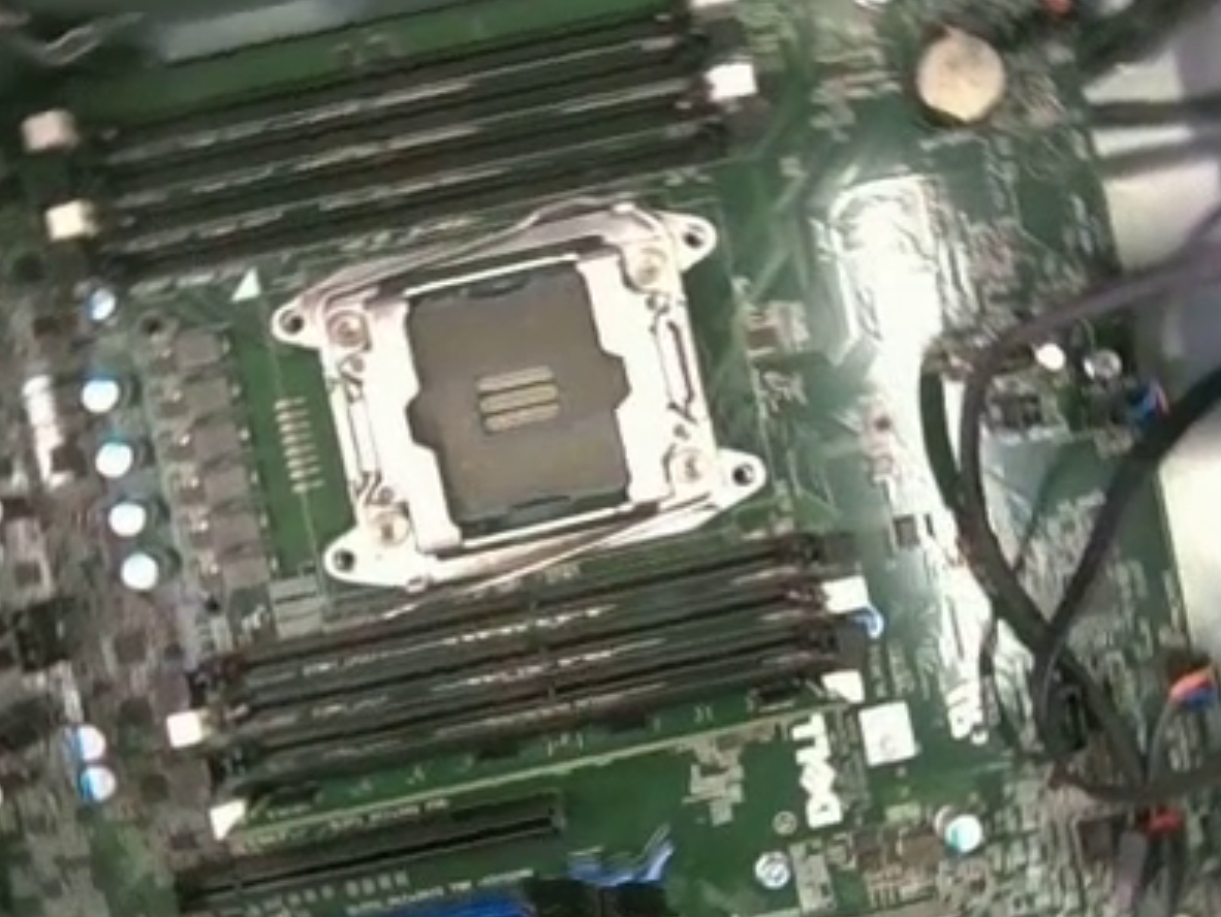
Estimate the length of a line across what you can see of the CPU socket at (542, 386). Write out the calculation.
True size ≈ 8.3 cm
Edge pixels: (340, 430), (694, 354)
Size in the image = √((694 - 340)² + (430 - 354)²) = 362 px
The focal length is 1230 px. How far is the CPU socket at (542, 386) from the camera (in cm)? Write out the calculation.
Distance = focal length × true size / size in the image = 1230 × 8.3 / 362 = 28.2 cm
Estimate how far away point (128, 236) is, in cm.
27.9
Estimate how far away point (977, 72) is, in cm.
27.7
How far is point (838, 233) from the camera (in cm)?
28.2
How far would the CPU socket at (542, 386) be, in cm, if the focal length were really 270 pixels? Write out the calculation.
Distance = focal length × true size / size in the image = 270 × 8.3 / 362 = 6.2 cm
